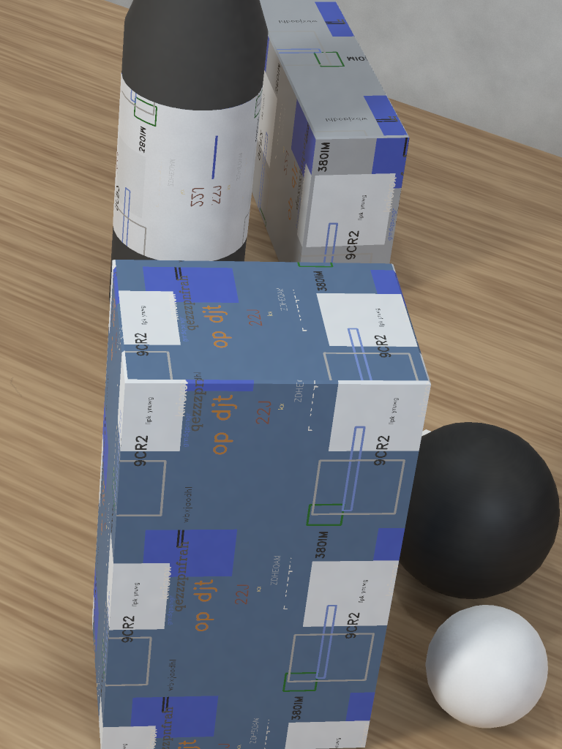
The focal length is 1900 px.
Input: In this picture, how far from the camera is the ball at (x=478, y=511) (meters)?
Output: 0.687 meters
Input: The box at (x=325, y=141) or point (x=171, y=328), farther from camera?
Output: the box at (x=325, y=141)
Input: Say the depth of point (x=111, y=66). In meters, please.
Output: 1.052 meters
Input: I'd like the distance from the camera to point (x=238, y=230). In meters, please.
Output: 0.832 meters
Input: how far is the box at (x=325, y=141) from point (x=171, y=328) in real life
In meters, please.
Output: 0.273 meters
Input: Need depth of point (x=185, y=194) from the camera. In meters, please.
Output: 0.805 meters
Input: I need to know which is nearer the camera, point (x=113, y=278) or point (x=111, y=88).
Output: point (x=113, y=278)
